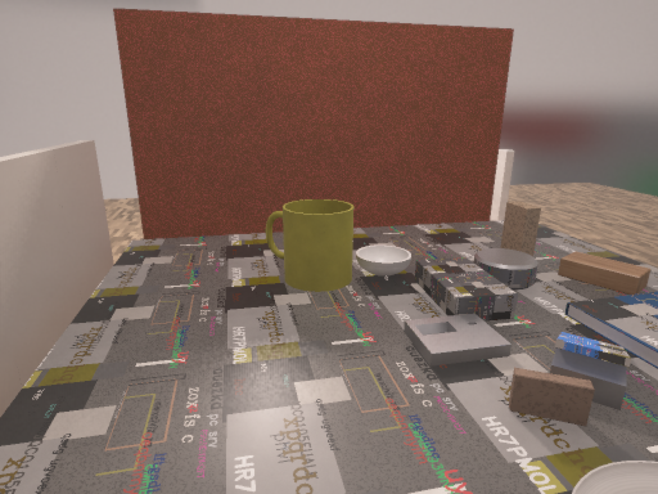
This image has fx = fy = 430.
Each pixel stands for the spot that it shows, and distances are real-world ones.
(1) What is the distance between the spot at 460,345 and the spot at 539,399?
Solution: Roughly 9 cm.
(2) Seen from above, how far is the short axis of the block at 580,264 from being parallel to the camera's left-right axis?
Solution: Roughly 40°.
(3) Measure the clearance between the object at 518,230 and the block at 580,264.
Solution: Roughly 4 cm.
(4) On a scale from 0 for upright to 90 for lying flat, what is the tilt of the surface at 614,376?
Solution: Roughly 89°.
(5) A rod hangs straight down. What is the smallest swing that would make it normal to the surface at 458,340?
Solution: Roughly 0°.
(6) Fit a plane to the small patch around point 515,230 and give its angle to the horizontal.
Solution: Roughly 90°.
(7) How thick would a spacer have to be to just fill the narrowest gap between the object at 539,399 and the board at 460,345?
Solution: Roughly 6 cm.
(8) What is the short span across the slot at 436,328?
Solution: Roughly 2 cm.
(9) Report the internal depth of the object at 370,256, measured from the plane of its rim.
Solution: Roughly 2 cm.
